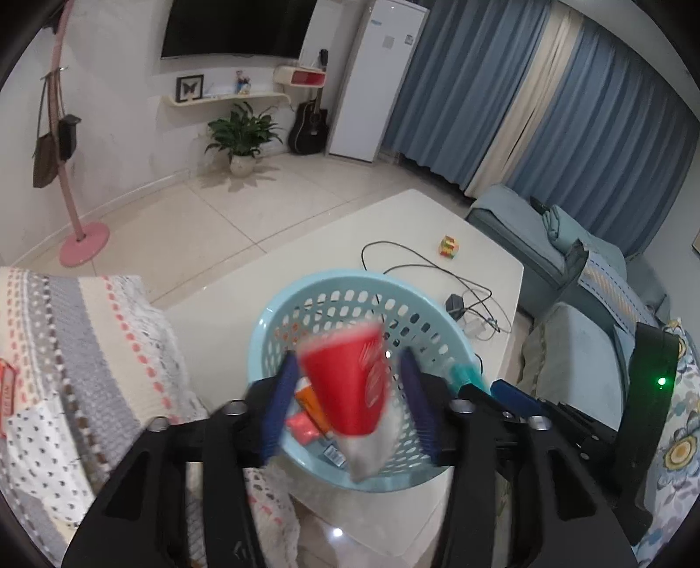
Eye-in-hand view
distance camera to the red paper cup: 0.101 metres
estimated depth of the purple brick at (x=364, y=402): not found
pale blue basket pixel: (x=280, y=314)
